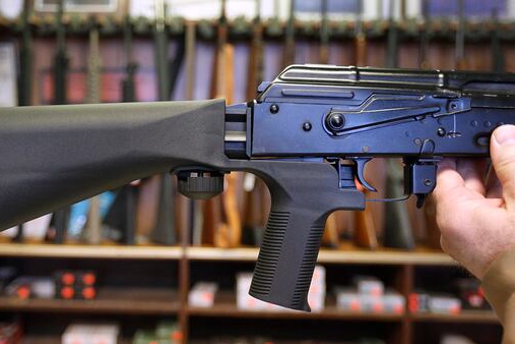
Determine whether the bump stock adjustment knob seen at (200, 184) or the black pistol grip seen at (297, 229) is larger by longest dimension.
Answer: The black pistol grip
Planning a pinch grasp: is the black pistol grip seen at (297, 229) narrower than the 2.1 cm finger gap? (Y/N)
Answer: N
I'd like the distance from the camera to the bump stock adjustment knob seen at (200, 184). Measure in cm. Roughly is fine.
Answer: 54 cm
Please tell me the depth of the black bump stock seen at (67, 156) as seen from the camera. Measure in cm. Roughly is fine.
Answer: 51 cm
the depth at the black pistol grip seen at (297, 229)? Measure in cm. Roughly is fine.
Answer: 56 cm
